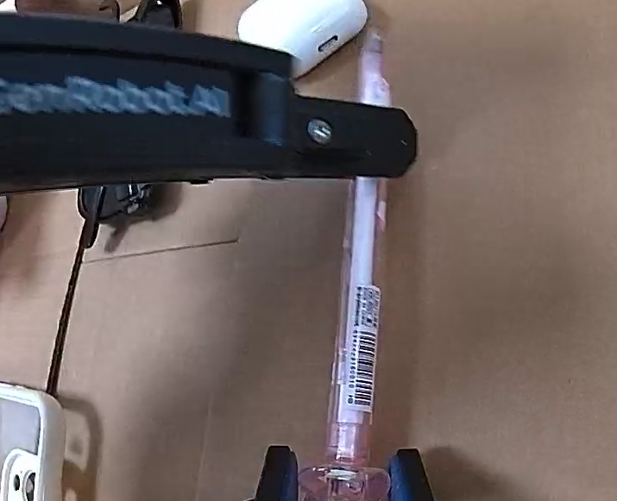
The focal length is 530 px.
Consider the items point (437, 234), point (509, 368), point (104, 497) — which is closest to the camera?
point (509, 368)

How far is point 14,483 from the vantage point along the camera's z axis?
0.188m

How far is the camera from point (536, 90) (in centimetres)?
14.6

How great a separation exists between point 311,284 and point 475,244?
0.162 feet

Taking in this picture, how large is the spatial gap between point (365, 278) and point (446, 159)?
4.6 centimetres

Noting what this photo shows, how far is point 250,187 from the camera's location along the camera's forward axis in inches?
7.29

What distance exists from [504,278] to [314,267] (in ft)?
0.186

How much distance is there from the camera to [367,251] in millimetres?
140

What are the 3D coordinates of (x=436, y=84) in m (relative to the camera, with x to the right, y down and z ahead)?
(0.040, -0.055, 0.164)

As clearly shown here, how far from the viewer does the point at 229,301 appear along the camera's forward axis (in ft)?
0.561

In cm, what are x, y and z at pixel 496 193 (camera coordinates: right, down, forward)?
(5.2, -1.7, 14.0)

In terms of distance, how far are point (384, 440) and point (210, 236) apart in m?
0.095

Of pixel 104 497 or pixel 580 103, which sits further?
pixel 104 497

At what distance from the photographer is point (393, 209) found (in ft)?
0.505

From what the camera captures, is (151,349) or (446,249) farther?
(151,349)

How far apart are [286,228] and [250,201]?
0.066 feet

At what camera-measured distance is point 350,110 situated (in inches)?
4.91

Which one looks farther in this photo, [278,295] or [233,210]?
[233,210]

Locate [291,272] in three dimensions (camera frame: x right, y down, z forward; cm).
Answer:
(-0.5, 0.7, 16.3)

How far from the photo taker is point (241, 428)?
0.151 metres

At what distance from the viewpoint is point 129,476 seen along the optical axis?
0.166 m

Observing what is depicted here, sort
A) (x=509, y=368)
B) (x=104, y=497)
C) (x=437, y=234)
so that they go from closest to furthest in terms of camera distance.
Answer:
(x=509, y=368), (x=437, y=234), (x=104, y=497)

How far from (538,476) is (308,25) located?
0.519ft
